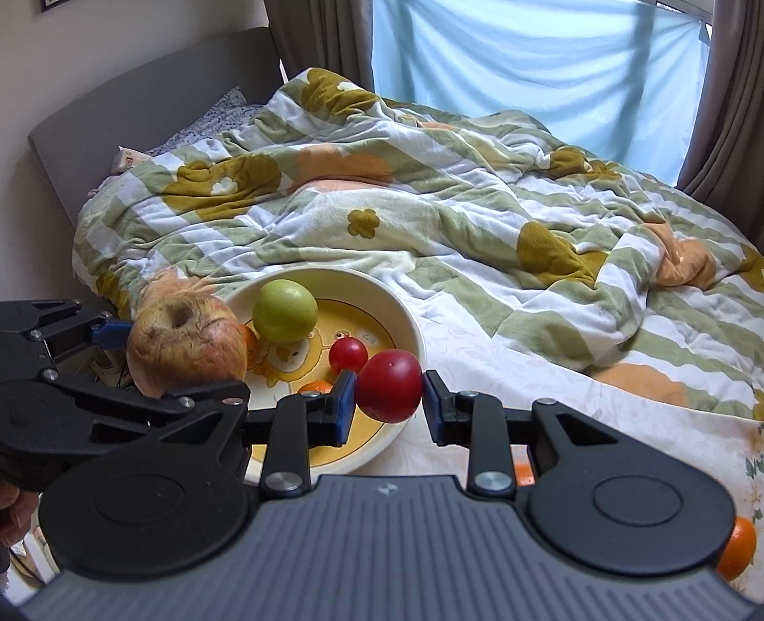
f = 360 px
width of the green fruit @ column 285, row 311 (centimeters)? approximately 5.4 centimeters
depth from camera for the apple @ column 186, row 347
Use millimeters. approximately 149 millimeters
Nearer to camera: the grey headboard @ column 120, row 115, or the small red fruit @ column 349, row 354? the small red fruit
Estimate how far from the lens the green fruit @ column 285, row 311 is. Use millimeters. approximately 270 millimeters
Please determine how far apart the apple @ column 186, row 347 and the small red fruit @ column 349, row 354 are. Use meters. approximately 0.130 meters
